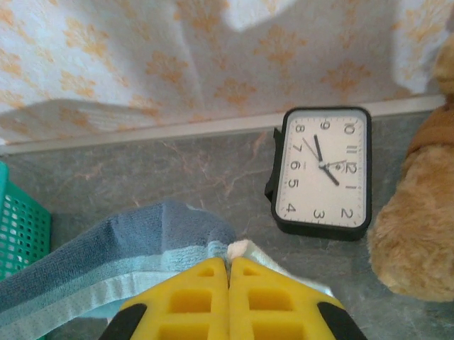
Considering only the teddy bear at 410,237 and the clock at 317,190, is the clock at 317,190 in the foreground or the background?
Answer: The background
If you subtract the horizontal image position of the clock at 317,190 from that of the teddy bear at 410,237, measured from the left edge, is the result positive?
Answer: Yes
